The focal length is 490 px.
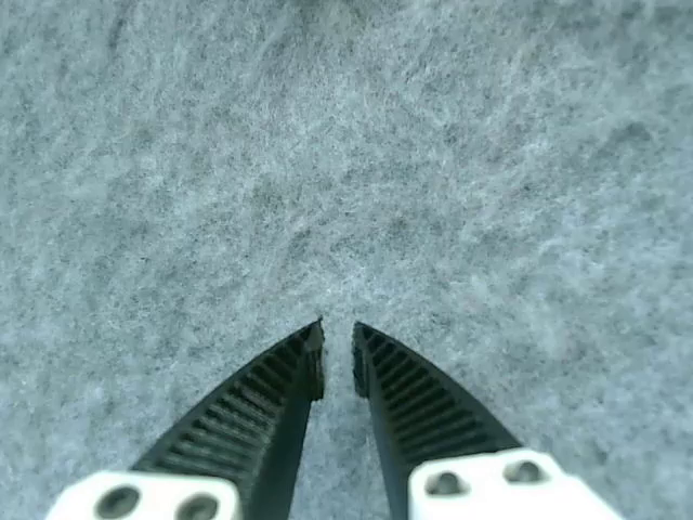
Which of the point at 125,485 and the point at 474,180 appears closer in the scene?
the point at 125,485

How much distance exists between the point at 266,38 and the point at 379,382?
0.107 m

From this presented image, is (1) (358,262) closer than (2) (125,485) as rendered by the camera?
No

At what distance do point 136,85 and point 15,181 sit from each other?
5.7 centimetres

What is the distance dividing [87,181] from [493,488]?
0.503 ft

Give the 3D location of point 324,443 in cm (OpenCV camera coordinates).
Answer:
(-0.6, 5.1, 13.7)

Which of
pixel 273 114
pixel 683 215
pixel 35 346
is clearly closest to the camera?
pixel 683 215

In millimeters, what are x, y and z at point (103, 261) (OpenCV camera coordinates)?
(-79, 1, 160)

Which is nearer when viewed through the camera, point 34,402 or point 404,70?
point 404,70

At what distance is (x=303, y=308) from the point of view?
0.140 meters

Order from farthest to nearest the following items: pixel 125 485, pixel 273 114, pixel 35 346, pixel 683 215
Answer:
pixel 35 346, pixel 273 114, pixel 683 215, pixel 125 485

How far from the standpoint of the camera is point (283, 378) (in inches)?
4.22

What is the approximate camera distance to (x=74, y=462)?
0.159m

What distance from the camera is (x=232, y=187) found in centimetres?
14.8

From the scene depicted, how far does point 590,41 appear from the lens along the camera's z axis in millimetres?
122

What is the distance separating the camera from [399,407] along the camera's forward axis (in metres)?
0.094

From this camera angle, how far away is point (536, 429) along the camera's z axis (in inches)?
4.82

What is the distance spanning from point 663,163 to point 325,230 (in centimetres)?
8.6

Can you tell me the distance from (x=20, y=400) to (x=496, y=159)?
0.564ft

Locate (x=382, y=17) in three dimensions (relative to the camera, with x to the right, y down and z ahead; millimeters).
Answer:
(10, -68, 137)

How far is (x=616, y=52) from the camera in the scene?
12.0 cm

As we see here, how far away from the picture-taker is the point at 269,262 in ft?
0.472

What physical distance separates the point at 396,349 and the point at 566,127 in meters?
0.070
